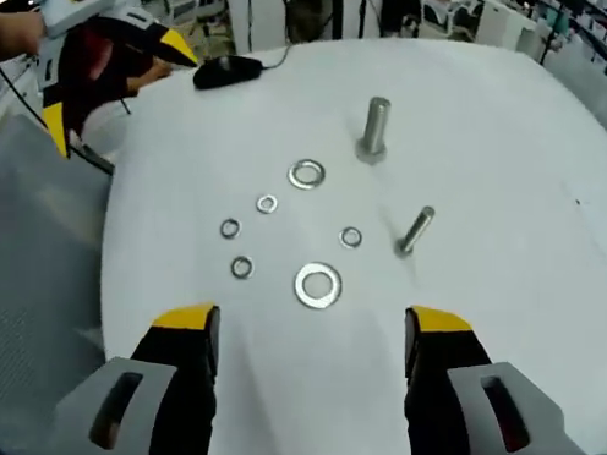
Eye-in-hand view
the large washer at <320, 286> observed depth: 184 millimetres
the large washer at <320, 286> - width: 34 millimetres
